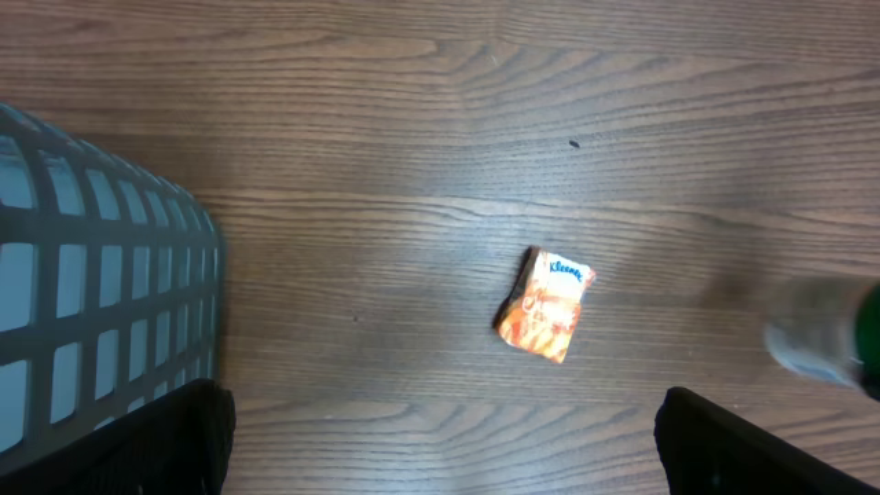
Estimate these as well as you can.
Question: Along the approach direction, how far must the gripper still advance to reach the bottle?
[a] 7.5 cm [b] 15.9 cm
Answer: b

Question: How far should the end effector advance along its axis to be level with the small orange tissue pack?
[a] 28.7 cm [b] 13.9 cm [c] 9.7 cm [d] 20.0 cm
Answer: d

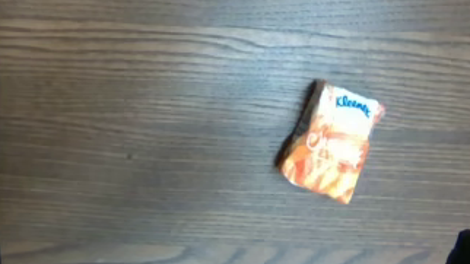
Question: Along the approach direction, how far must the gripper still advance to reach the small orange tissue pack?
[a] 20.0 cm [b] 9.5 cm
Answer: a

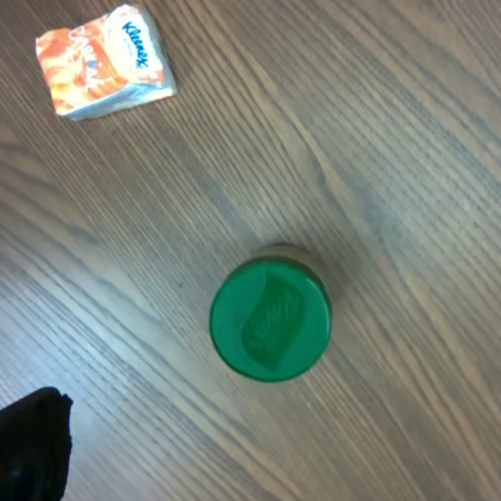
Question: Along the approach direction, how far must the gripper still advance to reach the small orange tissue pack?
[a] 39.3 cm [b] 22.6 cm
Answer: b

